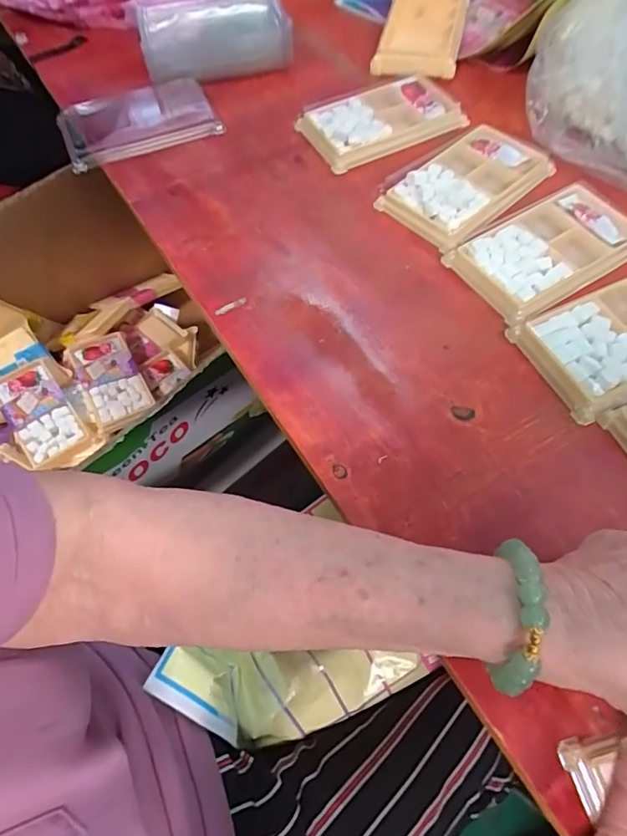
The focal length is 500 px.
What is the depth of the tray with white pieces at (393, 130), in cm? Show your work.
Edge pixels: (312, 146), (448, 95)
True span ≈ 13.2 cm
Apparent span = sqrt((448 - 312)^2 + (146 - 95)^2) = 145 px
Distance from the camera = focal length * true span / apparent span = 500 * 13.2 / 145 = 45.5 cm
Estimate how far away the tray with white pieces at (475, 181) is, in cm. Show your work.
Edge pixels: (374, 206), (554, 165)
True span ≈ 15.1 cm
Apparent span = sqrt((554 - 374)^2 + (206 - 165)^2) = 185 px
Distance from the camera = focal length * true span / apparent span = 500 * 15.1 / 185 = 40.8 cm
